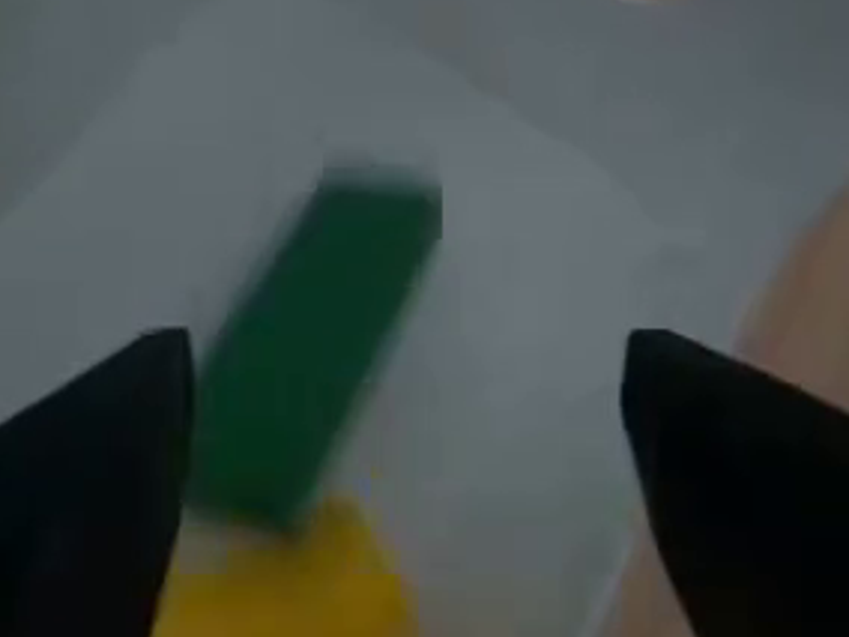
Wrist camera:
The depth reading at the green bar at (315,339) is eighteen centimetres.
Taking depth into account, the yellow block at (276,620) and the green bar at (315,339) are five centimetres apart.
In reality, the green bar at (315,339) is three centimetres wide.
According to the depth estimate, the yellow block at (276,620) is sixteen centimetres from the camera.
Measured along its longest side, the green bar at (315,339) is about eight centimetres.
